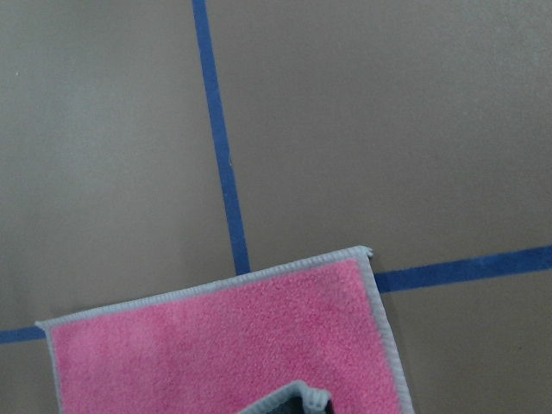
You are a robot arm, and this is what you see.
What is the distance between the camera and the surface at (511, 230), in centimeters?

That's 18.2 cm.

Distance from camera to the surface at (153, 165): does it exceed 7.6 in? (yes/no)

Yes

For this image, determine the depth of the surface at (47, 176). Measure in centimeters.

Depth: 31.6 cm.

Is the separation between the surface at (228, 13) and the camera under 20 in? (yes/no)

Yes

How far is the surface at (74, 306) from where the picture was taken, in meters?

Estimated at 0.290 m.

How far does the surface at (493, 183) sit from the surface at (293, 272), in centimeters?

Roughly 10.9 cm.

